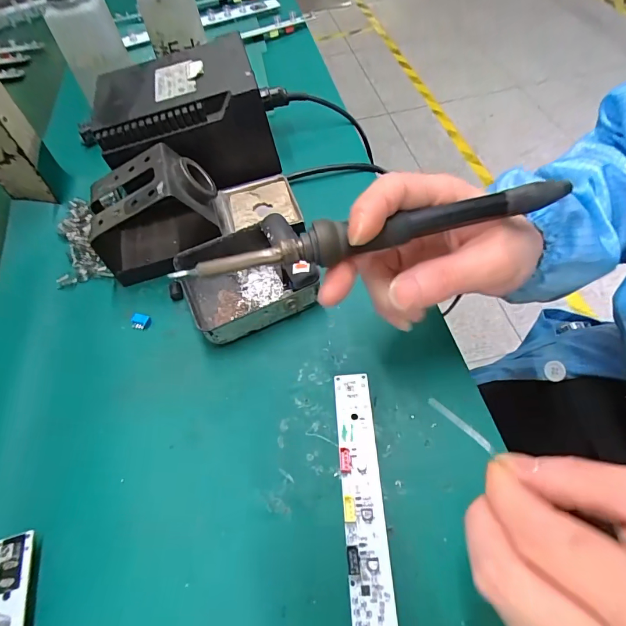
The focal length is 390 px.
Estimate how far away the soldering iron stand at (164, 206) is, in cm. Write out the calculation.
Edge pixels: (95, 252), (210, 177)
Physical size ≈ 11.1 cm
Size in the image = √((210 − 95)² + (252 − 177)²) = 137 px
Depth = focal length × physical size ÷ size in the image = 390 × 11.1 ÷ 137 = 31.6 cm
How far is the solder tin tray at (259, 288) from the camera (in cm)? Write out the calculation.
Edge pixels: (193, 321), (317, 268)
Physical size ≈ 10.3 cm
Size in the image = √((317 − 193)² + (321 − 268)²) = 135 px
Depth = focal length × physical size ÷ size in the image = 390 × 10.3 ÷ 135 = 29.8 cm
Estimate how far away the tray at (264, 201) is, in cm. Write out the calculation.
Edge pixels: (218, 216), (295, 197)
Physical size ≈ 7.0 cm
Size in the image = √((295 − 218)² + (216 − 197)²) = 79 px
Depth = focal length × physical size ÷ size in the image = 390 × 7.0 ÷ 79 = 34.6 cm
